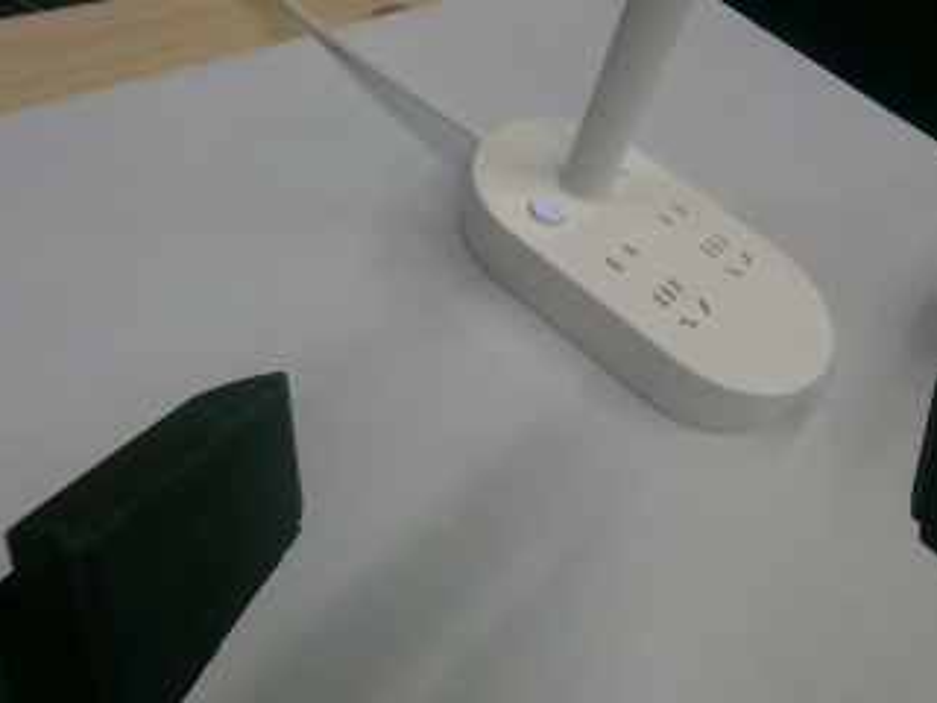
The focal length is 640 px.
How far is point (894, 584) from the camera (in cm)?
24.5
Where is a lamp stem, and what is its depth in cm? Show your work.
Location: (631, 89)
Edges: (597, 82), (645, 104)
Apparent size = sqrt((645 - 597)**2 + (104 - 82)**2) = 53 px
Actual size ~ 2.0 cm
Distance from the camera = focal length * actual size / apparent size = 640 * 2.0 / 53 = 24.2 cm
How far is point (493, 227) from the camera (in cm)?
26.1
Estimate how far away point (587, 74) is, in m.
0.396
